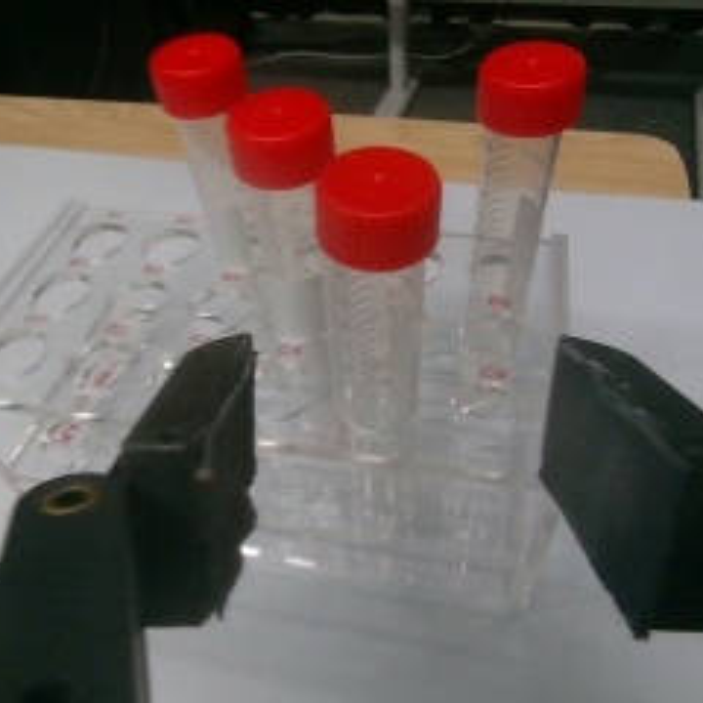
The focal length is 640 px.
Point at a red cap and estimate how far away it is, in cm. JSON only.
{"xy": [379, 188], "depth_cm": 10.2}
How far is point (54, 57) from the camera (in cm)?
140.6
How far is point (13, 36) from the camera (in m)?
1.345
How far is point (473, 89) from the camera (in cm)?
167.6
